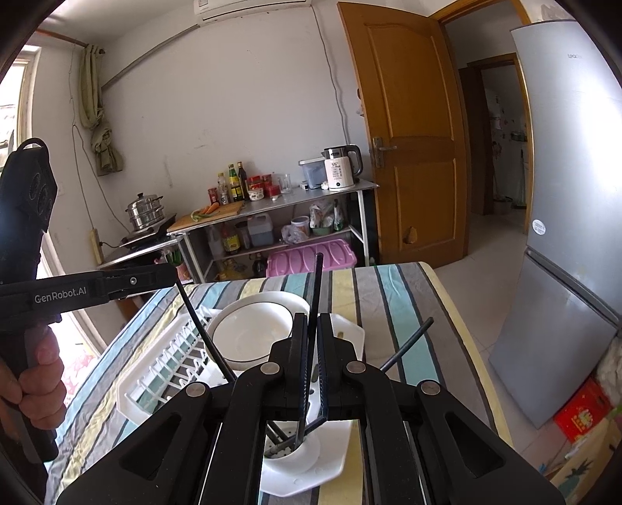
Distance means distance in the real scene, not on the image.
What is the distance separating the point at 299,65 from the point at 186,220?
1.29 m

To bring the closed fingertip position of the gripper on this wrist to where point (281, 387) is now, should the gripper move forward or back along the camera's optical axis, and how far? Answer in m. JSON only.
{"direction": "back", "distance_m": 0.057}

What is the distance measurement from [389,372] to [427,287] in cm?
21.3

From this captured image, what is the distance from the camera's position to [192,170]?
57.44 inches

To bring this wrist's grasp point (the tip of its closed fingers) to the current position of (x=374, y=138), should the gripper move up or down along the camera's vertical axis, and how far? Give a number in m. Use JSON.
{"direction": "up", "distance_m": 0.732}

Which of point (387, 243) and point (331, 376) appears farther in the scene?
point (387, 243)

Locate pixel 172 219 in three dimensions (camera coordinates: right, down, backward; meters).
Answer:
(-0.912, -0.279, -1.400)

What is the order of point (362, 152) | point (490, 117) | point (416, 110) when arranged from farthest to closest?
point (490, 117) > point (362, 152) > point (416, 110)

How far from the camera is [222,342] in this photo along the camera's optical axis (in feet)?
0.99

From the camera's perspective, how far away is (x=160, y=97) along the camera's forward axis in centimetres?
117.2

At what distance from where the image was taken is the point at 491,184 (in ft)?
7.53

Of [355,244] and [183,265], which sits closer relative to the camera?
[183,265]

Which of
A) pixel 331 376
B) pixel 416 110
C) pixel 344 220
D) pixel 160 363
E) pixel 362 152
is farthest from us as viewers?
pixel 344 220

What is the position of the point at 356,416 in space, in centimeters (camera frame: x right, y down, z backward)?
(1.5, 5.0, -6.5)

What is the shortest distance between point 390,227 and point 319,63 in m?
1.26

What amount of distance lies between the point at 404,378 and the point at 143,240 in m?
1.45

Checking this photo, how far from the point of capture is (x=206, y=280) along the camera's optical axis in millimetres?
1380

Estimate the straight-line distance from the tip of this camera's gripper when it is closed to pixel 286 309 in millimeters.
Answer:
207

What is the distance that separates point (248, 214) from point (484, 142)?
9.519 ft

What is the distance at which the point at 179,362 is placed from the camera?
13.69 inches

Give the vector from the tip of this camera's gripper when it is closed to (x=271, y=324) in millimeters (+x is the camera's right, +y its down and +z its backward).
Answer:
(-55, 55, -208)

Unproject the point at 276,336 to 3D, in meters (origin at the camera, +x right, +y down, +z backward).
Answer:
(-0.044, 0.105, -0.320)

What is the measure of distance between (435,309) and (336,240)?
4.290 feet

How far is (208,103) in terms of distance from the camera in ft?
4.21

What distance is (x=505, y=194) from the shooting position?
238.7 centimetres

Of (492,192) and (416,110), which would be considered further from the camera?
(492,192)

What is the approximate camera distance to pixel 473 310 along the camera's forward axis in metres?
1.20
